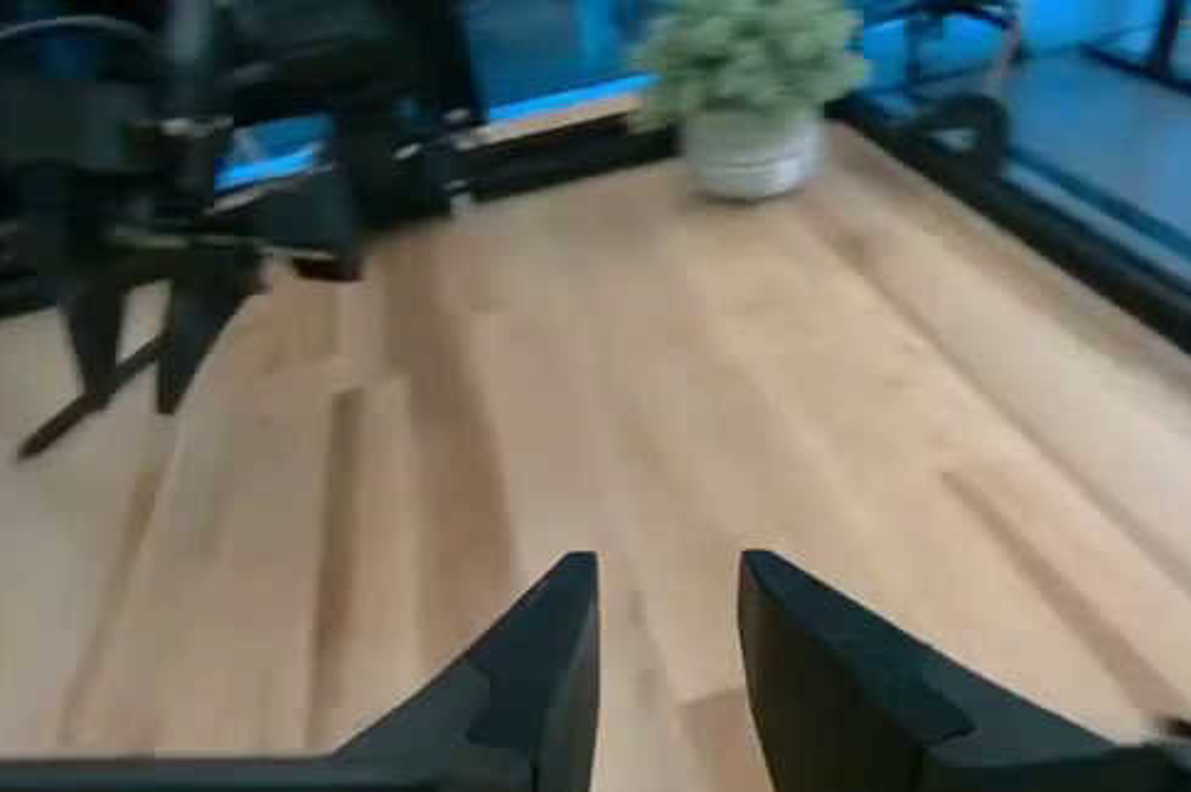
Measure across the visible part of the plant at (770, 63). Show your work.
Actual span ~ 14.2 cm
Edges: (636, 63), (864, 63)
Span in the image = 864 - 636 = 228 px
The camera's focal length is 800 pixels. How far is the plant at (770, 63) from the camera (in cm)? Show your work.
Distance = focal length * actual span / span in the image = 800 * 14.2 / 228 = 49.8 cm
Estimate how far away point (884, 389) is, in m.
0.375
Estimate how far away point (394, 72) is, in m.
0.574
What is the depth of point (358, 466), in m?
0.394
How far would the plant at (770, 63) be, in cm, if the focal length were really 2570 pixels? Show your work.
Distance = focal length * actual span / span in the image = 2570 * 14.2 / 228 = 160.1 cm
